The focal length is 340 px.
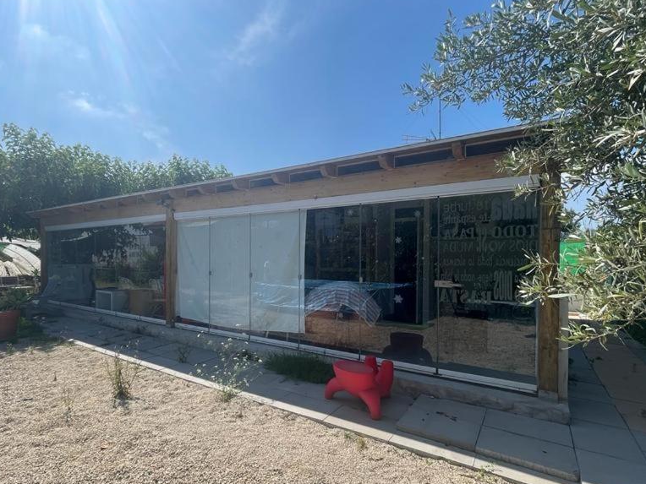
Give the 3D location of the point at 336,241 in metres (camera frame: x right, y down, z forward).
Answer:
(0.18, 0.01, 5.52)

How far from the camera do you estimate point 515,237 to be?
4286mm

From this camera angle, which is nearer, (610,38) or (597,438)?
(610,38)

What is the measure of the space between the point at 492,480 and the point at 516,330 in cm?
207

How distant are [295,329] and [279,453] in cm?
254

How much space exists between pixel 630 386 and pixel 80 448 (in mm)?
6436

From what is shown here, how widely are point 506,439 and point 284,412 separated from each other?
2.15 m

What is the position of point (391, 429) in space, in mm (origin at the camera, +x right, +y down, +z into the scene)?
(653, 1887, 3325)

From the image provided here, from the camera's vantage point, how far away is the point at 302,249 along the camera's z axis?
17.3 feet

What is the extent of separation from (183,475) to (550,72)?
4.12 m

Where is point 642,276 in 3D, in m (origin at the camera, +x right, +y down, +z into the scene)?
(1.35, 0.16, 1.58)

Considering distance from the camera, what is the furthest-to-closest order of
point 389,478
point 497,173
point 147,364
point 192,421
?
point 147,364
point 497,173
point 192,421
point 389,478

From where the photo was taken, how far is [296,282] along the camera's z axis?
17.3 ft

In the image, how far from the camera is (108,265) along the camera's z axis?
815 centimetres

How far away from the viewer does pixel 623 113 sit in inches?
79.2

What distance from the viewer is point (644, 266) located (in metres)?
1.56

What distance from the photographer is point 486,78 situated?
3.16 m

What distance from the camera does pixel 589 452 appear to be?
3.04 metres

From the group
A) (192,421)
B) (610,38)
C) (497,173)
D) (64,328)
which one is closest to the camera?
(610,38)

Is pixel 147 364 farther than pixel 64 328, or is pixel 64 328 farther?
pixel 64 328

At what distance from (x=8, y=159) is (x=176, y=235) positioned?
25.9ft

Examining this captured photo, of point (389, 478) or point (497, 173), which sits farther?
point (497, 173)

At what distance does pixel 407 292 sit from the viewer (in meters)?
5.59
